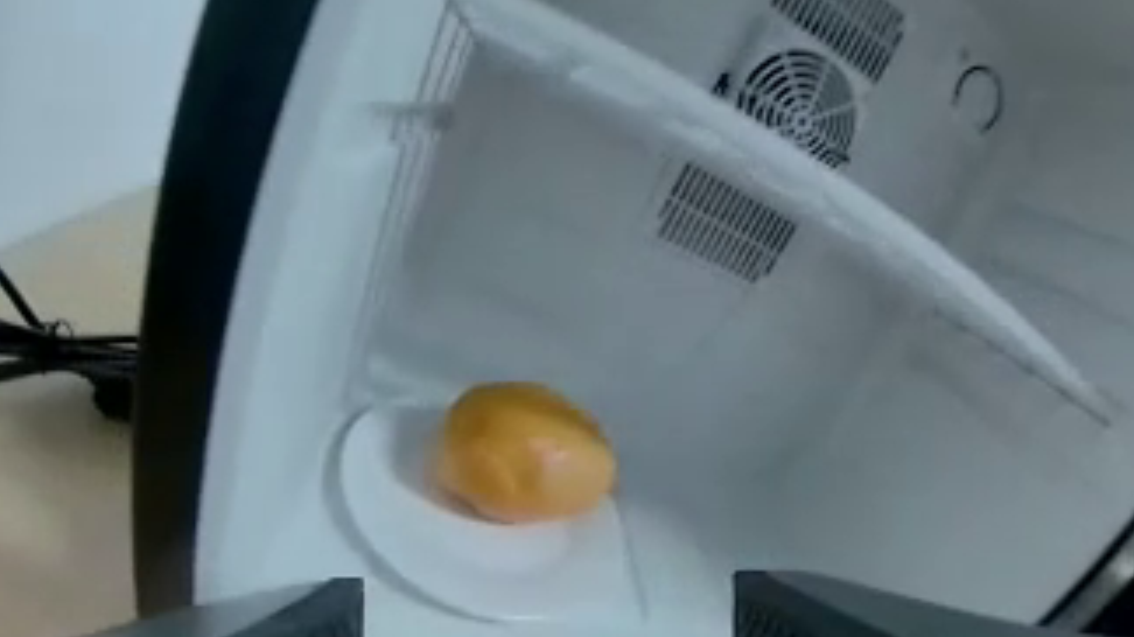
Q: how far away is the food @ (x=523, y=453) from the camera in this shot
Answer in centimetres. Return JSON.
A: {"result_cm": 23.6}
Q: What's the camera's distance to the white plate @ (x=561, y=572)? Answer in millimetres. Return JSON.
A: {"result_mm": 249}
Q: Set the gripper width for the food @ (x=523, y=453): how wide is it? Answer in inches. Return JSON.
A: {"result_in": 3.3}
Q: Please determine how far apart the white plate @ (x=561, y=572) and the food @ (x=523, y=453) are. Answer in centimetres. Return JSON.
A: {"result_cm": 6.9}
